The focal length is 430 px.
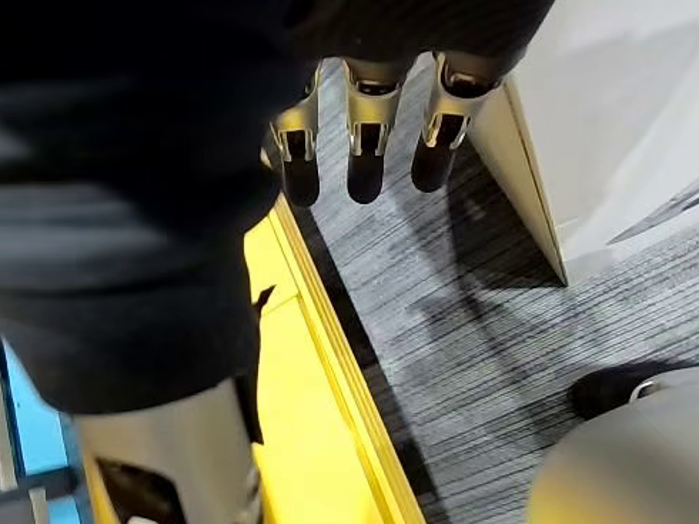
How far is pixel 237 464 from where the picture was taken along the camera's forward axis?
0.073 m

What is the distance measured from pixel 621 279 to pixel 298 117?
0.498m

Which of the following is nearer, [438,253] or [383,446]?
[383,446]

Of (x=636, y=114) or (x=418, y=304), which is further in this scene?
(x=418, y=304)

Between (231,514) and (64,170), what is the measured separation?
2.50 inches

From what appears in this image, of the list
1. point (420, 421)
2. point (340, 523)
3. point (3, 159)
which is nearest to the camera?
point (3, 159)

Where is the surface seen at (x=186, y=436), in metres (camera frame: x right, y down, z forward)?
(-0.024, 0.026, 0.063)

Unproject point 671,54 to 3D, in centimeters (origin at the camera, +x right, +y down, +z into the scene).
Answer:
(8.5, -5.5, 11.5)

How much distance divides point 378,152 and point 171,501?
122 millimetres

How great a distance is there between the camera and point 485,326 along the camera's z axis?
0.560 meters

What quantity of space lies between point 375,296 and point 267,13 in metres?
0.591

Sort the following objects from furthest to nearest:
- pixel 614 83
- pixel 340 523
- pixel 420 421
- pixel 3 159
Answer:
pixel 420 421 → pixel 340 523 → pixel 614 83 → pixel 3 159

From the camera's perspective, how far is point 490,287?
0.561m

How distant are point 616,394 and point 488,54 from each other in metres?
0.534

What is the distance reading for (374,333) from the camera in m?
0.630

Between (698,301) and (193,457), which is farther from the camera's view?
(698,301)

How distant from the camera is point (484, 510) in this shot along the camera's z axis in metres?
0.544

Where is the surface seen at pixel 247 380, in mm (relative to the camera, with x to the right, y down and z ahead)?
(-17, 19, 70)

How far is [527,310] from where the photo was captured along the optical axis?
1.771 feet

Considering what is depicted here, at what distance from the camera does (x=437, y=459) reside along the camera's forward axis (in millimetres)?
575

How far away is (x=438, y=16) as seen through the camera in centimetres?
6.8

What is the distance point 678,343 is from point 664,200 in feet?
0.901

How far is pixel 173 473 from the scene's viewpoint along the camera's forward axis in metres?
0.065
